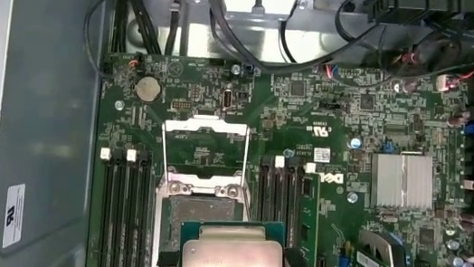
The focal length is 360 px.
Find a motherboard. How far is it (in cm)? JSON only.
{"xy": [205, 139], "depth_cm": 29.4}
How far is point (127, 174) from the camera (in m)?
0.288
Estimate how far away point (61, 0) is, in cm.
22.0
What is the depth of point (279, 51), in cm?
31.4
